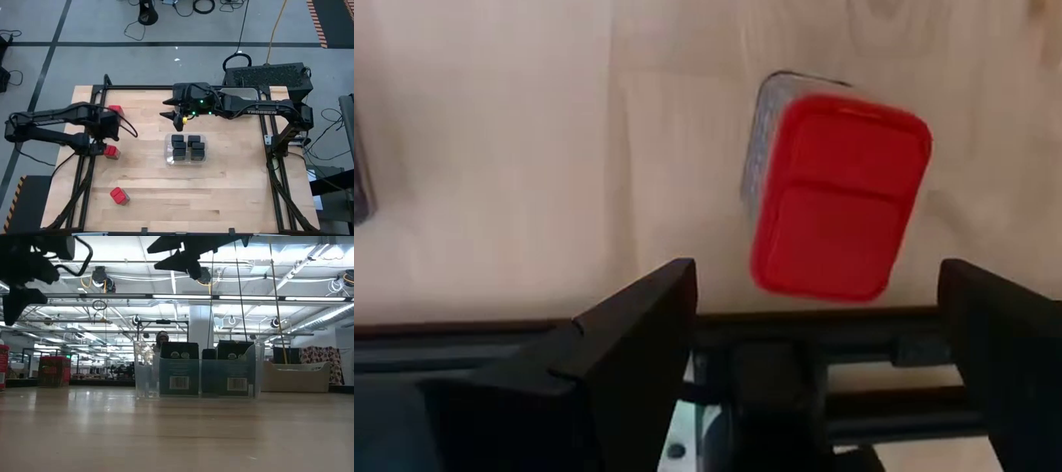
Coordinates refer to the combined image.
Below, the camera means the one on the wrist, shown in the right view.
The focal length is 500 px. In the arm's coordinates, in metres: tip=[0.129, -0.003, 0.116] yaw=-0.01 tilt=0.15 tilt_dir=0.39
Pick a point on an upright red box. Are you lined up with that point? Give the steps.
Upright red box: at (832, 195)
Going straight down, the gripper lands at: (788, 229)
Gap right in the image ≈ 0.013 m
Gap up in the image ≈ 0.010 m
Image right, in the arm's axes = (cos(yaw), sin(yaw)) = (cos(-0.01), sin(-0.01)) = (1.000, -0.010)
Image up, in the arm's axes = (-sin(yaw), cos(yaw)) = (0.010, 1.000)
Move = gap right × image right + gap up × image up = 0.013 × (1.000, -0.010) + 0.010 × (0.010, 1.000) = (0.013, 0.010) m
Target = tip + move = (0.129, -0.003) + (0.013, 0.010) = (0.142, 0.007) m
Length of the move = √(0.013² + 0.010²) = 0.016 m
Lined up (within 0.02 m)? 0.016 < 0.02, so yes
